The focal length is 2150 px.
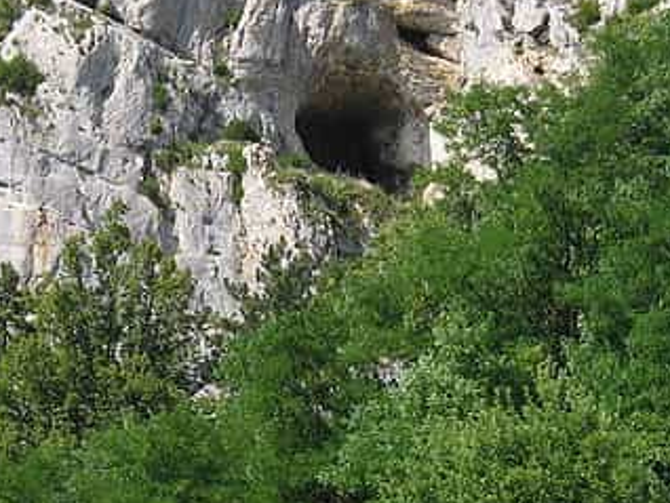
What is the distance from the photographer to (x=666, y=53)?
40449 millimetres

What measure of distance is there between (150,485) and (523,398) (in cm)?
640

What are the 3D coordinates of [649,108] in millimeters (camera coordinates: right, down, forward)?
(5507, -2512, 38149)

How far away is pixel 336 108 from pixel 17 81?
40.2 ft

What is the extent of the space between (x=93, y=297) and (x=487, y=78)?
66.6ft

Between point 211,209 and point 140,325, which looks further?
point 211,209

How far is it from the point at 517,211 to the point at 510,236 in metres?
0.60

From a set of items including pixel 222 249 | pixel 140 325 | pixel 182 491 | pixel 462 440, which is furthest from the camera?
pixel 222 249

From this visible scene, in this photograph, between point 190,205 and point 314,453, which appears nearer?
point 314,453

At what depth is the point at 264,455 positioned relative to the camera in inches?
1346

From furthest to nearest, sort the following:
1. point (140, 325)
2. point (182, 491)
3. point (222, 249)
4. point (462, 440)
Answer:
point (222, 249), point (140, 325), point (182, 491), point (462, 440)

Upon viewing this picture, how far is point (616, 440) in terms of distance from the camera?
27045 millimetres

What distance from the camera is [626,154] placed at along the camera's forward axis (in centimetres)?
3730

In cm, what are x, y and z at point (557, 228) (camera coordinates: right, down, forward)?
(358, -37, 3501)

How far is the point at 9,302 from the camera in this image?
177 feet

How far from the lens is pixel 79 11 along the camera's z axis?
220ft

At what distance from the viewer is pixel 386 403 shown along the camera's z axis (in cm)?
3300

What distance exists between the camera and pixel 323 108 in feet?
239

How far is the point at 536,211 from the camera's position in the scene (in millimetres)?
35050

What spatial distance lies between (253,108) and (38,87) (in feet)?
23.0

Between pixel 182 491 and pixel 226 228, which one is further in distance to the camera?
pixel 226 228

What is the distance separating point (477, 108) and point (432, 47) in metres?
30.1

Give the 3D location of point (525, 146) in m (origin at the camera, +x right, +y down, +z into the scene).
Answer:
(3.68, -2.04, 42.00)
